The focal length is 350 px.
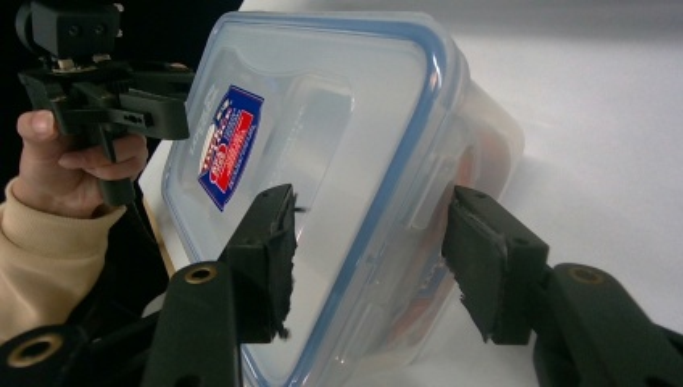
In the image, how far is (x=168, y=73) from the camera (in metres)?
0.27

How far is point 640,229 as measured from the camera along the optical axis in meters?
0.12

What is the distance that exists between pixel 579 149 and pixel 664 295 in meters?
0.06

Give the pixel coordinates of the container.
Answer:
[339,145]

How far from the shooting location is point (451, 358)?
0.475 feet

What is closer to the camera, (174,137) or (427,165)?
(427,165)

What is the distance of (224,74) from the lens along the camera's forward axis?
0.20m

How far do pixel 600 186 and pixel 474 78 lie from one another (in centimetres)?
8.3

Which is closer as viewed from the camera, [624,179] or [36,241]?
[624,179]

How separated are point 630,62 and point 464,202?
0.11 m

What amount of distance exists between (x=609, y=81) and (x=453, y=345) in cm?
12.5

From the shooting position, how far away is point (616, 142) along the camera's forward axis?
13.2cm

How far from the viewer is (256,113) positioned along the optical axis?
17.2 centimetres

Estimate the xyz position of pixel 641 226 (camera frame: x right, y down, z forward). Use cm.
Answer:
(10.3, 1.1, 11.9)

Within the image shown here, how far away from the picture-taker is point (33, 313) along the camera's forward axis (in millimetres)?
333

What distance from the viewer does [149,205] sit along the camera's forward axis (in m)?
0.43

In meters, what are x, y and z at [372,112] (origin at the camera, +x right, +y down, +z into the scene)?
(0.009, -0.022, 0.095)

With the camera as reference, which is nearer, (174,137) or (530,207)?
(530,207)
